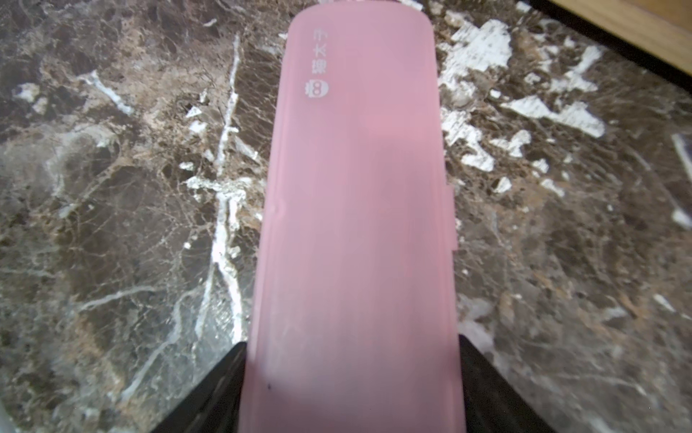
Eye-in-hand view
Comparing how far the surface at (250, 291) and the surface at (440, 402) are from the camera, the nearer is the surface at (440, 402).
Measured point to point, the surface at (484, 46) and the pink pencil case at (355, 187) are 117 mm apart.
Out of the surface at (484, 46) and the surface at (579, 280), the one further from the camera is the surface at (484, 46).
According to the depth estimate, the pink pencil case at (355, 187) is 97 mm from the camera.
